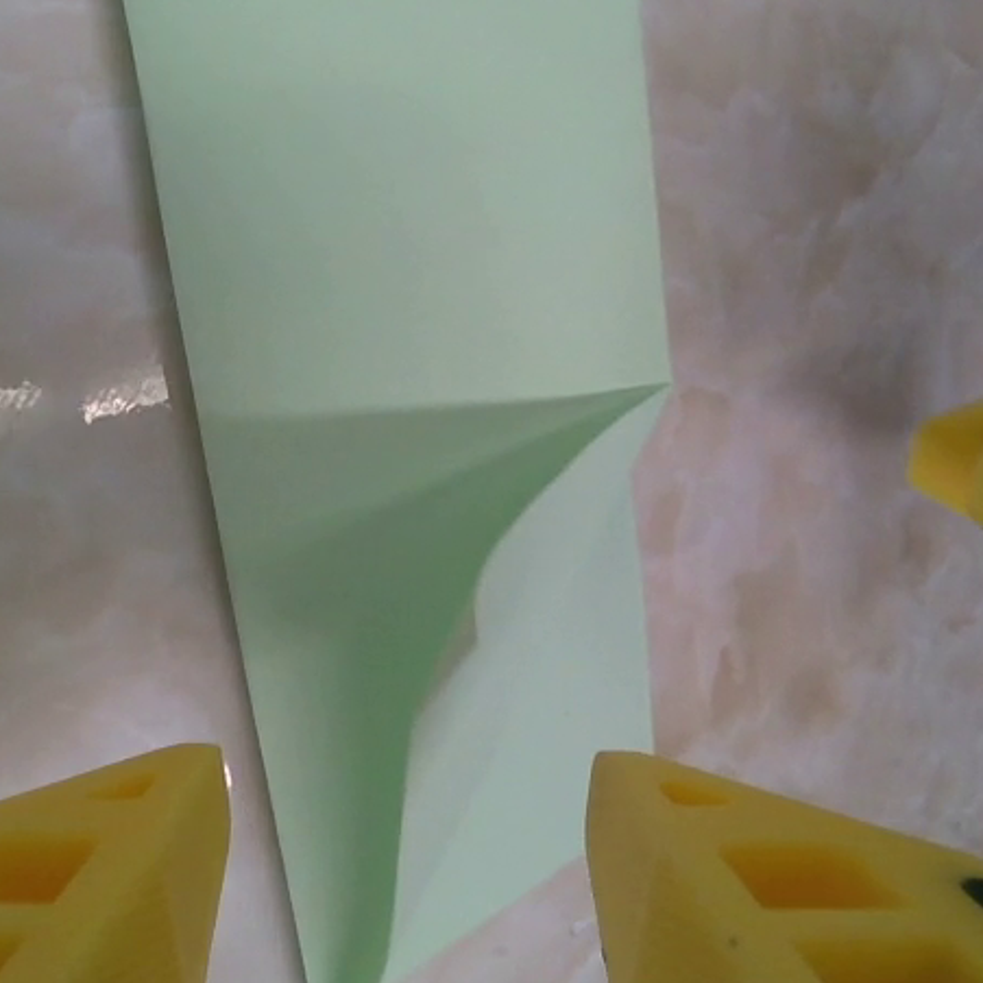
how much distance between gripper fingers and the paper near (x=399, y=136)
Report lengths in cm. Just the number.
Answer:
10.4
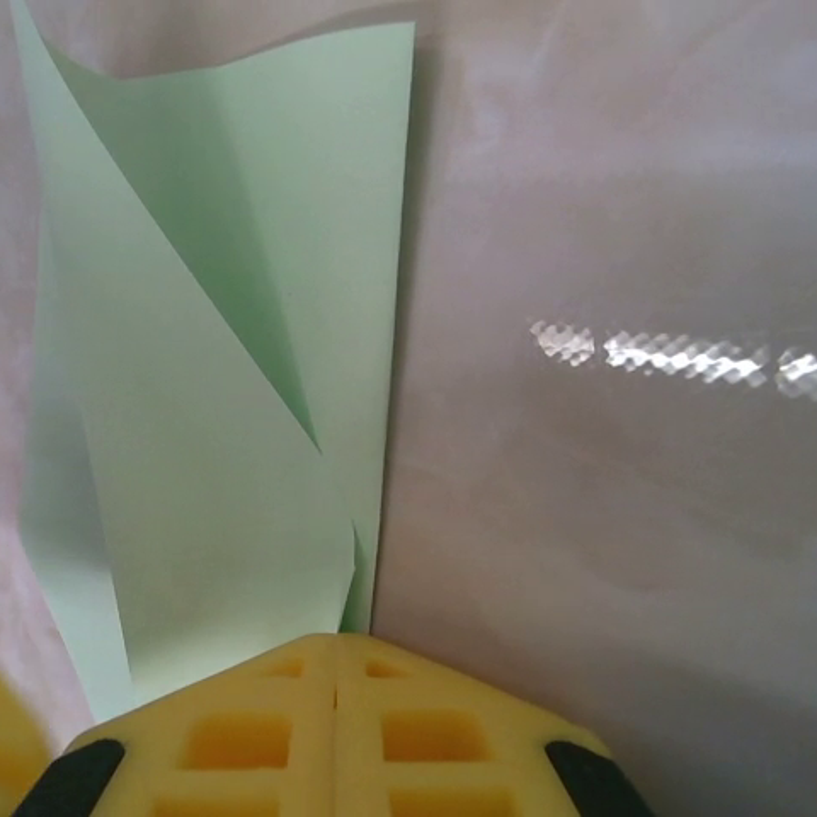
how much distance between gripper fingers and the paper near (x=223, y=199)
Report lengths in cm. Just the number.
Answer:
6.8
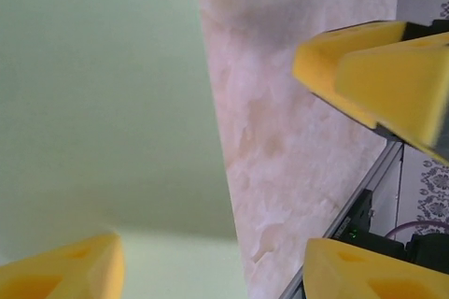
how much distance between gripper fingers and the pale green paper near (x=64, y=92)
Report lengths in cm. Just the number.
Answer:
5.4
